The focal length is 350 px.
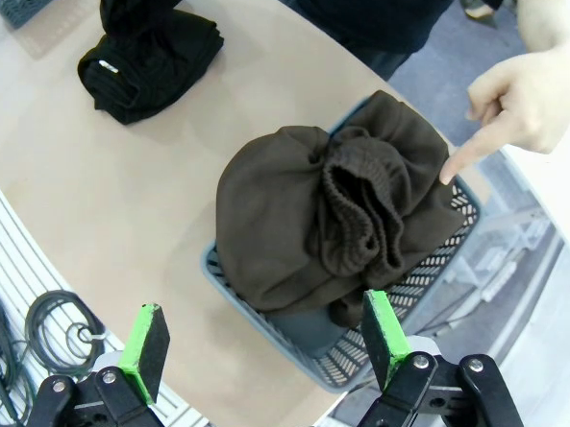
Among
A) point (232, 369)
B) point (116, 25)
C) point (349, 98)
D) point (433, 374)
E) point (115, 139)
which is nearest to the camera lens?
point (433, 374)

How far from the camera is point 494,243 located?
1487 mm

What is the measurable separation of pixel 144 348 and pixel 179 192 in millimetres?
408

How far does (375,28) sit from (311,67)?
20.8 cm

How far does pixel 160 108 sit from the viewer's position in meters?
0.495

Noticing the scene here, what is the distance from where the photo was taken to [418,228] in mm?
400

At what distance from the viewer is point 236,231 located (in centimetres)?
35.7

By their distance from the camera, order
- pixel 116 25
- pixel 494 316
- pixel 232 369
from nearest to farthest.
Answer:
1. pixel 116 25
2. pixel 232 369
3. pixel 494 316

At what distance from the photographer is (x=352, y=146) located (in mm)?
361

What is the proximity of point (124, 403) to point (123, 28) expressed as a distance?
15.99 inches

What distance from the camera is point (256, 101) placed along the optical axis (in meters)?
0.531

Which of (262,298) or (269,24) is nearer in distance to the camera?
(262,298)

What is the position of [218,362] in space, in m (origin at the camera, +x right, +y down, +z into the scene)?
(-0.092, 0.209, 0.455)

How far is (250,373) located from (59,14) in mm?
756

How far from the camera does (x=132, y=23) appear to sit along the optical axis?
0.346m

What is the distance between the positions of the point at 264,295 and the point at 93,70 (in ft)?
1.340

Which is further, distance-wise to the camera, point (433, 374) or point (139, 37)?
point (139, 37)

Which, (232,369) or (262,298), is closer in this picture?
(262,298)

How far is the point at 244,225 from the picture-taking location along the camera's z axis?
35.8 centimetres

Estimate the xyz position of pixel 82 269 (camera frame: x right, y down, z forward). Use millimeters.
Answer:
(-298, 82, 452)

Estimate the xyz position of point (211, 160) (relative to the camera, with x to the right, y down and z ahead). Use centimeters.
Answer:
(-10.8, -7.8, 50.5)

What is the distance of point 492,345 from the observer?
1.454 metres

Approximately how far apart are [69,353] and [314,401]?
464 mm
